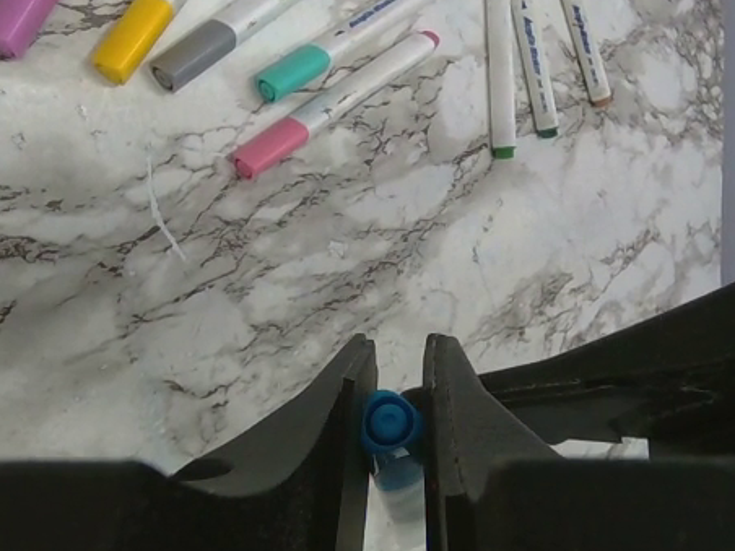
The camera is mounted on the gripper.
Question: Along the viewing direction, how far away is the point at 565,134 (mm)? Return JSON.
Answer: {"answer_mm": 406}

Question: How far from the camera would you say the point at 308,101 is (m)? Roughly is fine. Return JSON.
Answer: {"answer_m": 0.27}

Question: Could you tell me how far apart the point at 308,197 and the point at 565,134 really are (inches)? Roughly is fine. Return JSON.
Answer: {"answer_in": 8}

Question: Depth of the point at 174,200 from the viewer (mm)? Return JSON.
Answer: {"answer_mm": 239}

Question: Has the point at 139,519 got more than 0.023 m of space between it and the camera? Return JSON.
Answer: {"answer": true}

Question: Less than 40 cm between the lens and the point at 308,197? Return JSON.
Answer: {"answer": true}

